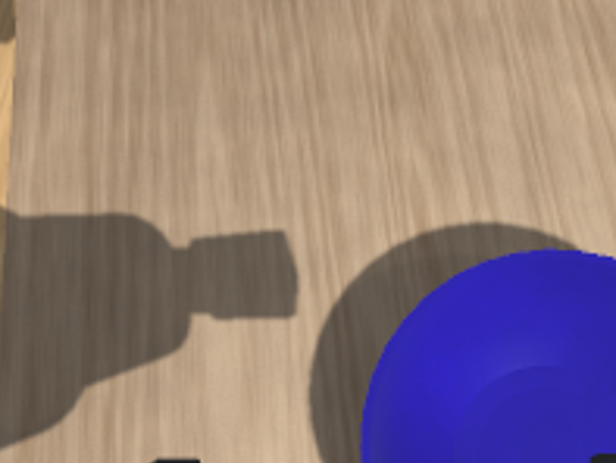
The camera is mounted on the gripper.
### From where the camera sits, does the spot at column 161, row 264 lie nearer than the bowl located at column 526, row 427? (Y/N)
N

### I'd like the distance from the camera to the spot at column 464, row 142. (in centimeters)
Approximately 35.7 cm

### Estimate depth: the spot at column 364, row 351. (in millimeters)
Approximately 323 mm

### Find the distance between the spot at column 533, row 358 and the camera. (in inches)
Approximately 12.0 in

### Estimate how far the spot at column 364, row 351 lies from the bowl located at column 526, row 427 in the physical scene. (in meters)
Approximately 0.067 m

